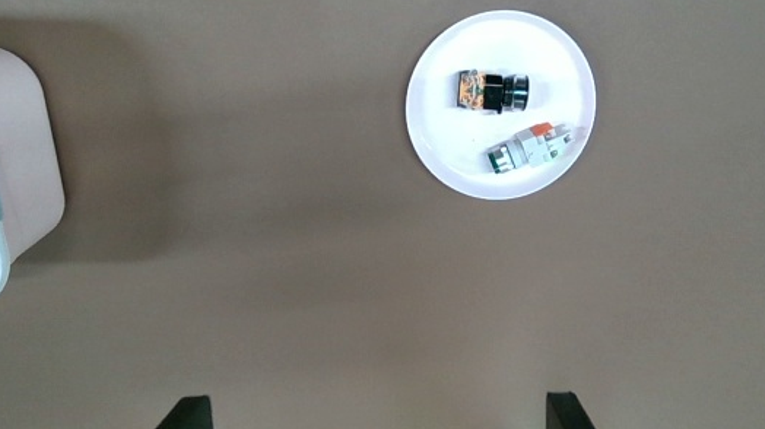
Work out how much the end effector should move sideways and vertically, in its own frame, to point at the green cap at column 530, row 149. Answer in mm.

126 mm to the right; 63 mm up.

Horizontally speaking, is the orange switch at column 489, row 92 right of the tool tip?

Yep.

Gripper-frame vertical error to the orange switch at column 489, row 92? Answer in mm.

116 mm up.

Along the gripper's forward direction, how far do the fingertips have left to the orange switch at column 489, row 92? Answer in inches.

15.0 in.

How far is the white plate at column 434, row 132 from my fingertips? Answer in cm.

42.4 cm.

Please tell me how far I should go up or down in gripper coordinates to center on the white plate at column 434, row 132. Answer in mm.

80 mm up.

